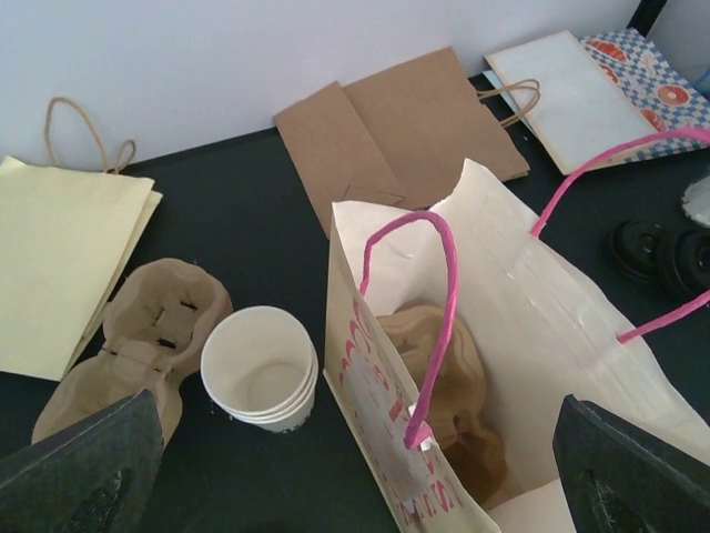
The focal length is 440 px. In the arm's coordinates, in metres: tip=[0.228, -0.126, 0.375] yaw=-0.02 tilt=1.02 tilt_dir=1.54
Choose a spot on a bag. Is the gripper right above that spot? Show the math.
Bag: at (544, 327)
Where the gripper would land: (350, 516)
Offset right in the picture ≈ 0.122 m
Offset up in the picture ≈ 0.097 m
Picture right, in the arm's axes = (cos(yaw), sin(yaw)) = (cos(-0.02), sin(-0.02)) = (1.000, -0.020)
Picture up, in the arm's axes = (-sin(yaw), cos(yaw)) = (0.020, 1.000)
Move = offset right × picture right + offset up × picture up = 0.122 × (1.000, -0.020) + 0.097 × (0.020, 1.000) = (0.124, 0.095) m
Goal = tip + move = (0.228, -0.126) + (0.124, 0.095) = (0.352, -0.031) m
Distance to move = √(0.124² + 0.095²) = 0.156 m
Lined up (within 0.02 m)? 0.156 ≥ 0.02, so no
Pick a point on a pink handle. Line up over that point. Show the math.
Pink handle: at (452, 278)
Where the gripper would land: (350, 516)
Offset right in the picture ≈ 0.030 m
Offset up in the picture ≈ 0.049 m
Picture right, in the arm's axes = (cos(yaw), sin(yaw)) = (cos(-0.02), sin(-0.02)) = (1.000, -0.020)
Picture up, in the arm's axes = (-sin(yaw), cos(yaw)) = (0.020, 1.000)
Move = offset right × picture right + offset up × picture up = 0.030 × (1.000, -0.020) + 0.049 × (0.020, 1.000) = (0.031, 0.048) m
Goal = tip + move = (0.228, -0.126) + (0.031, 0.048) = (0.259, -0.078) m
Distance to move = √(0.031² + 0.048²) = 0.057 m
Lined up already (within 0.02 m)? 0.057 ≥ 0.02, so no
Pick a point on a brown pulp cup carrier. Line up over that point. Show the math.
Brown pulp cup carrier: at (161, 317)
Where the gripper would land: (350, 516)
Offset right in the picture ≈ -0.207 m
Offset up in the picture ≈ 0.181 m
Picture right, in the arm's axes = (cos(yaw), sin(yaw)) = (cos(-0.02), sin(-0.02)) = (1.000, -0.020)
Picture up, in the arm's axes = (-sin(yaw), cos(yaw)) = (0.020, 1.000)
Move = offset right × picture right + offset up × picture up = -0.207 × (1.000, -0.020) + 0.181 × (0.020, 1.000) = (-0.203, 0.185) m
Goal = tip + move = (0.228, -0.126) + (-0.203, 0.185) = (0.025, 0.059) m
Distance to move = √((-0.203)² + 0.185²) = 0.275 m
Lined up already (within 0.02 m)? 0.275 ≥ 0.02, so no
